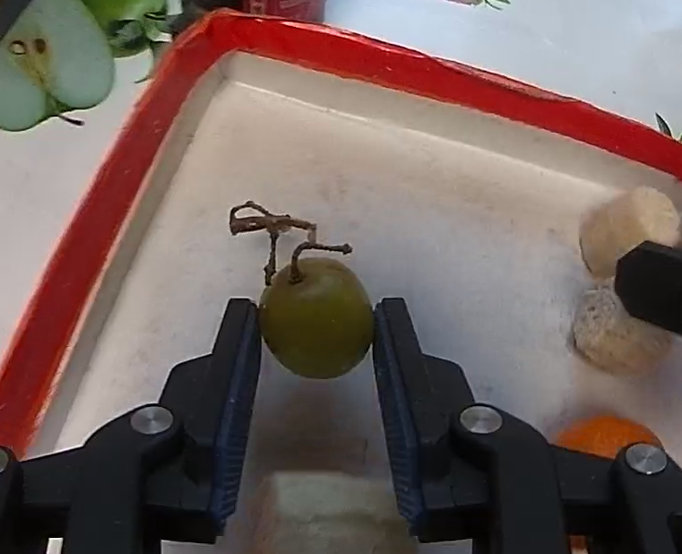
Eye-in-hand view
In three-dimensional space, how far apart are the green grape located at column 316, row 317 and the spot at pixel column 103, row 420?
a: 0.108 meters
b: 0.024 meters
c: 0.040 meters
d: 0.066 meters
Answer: d
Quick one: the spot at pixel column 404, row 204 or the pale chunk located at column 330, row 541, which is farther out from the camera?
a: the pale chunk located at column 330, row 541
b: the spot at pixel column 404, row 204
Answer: b
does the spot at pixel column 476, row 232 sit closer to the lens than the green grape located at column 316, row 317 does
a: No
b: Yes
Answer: a
